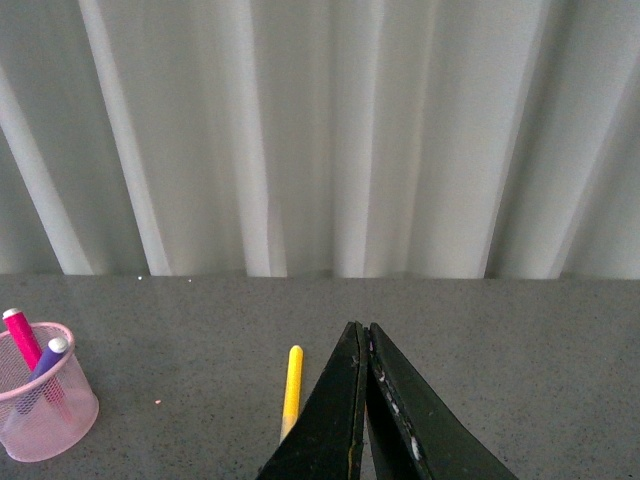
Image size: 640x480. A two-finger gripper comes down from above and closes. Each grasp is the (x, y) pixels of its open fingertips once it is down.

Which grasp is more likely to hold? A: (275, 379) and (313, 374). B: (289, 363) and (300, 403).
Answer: A

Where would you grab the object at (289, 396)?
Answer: [[278, 381], [311, 382]]

